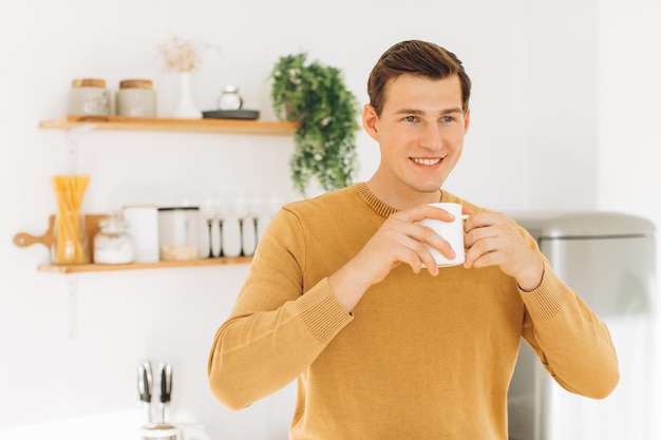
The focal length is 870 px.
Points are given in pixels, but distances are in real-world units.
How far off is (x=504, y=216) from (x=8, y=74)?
6.41ft

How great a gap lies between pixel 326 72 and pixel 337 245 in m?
1.61

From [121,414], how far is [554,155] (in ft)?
7.01

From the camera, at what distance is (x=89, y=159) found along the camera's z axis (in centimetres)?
294

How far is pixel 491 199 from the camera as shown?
3.90m

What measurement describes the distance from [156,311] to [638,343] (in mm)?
1790

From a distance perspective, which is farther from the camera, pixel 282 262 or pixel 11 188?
pixel 11 188

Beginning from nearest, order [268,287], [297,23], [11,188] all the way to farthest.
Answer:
[268,287] → [11,188] → [297,23]

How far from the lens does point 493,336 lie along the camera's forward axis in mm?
1640

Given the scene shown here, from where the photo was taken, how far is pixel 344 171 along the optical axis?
3.20m

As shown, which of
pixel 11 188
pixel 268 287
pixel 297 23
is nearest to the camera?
pixel 268 287

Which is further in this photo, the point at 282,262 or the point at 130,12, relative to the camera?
the point at 130,12

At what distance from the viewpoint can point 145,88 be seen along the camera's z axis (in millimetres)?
2893

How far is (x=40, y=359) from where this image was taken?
2879mm

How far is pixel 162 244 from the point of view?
301 cm

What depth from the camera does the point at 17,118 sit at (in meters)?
2.83

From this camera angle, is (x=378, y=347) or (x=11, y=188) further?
(x=11, y=188)

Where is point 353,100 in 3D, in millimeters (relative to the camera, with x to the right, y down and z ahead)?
(84, -439, 3211)

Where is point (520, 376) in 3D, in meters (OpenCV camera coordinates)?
(0.71, 0.58, 3.26)

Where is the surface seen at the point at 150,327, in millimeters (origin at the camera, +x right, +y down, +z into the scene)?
(-631, 377, 3057)

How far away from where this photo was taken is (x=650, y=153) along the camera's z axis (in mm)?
3490

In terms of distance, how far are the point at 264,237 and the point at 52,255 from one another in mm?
1489

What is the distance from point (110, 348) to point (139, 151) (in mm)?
687
